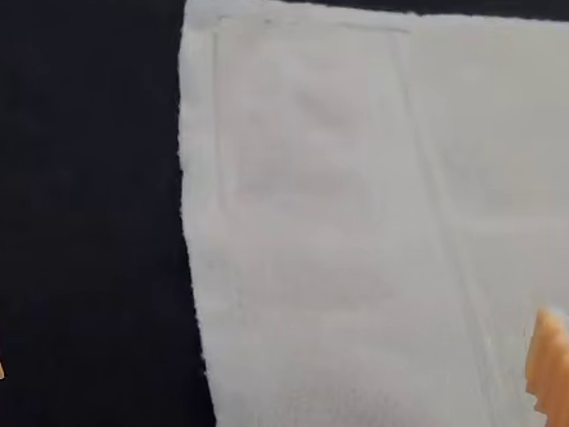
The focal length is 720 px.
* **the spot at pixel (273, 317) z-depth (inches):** 8.3
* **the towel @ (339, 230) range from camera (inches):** 9.0
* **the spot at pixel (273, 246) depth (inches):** 8.7
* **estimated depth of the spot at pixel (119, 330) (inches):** 7.9
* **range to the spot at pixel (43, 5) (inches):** 10.0
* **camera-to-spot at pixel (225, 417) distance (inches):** 7.7
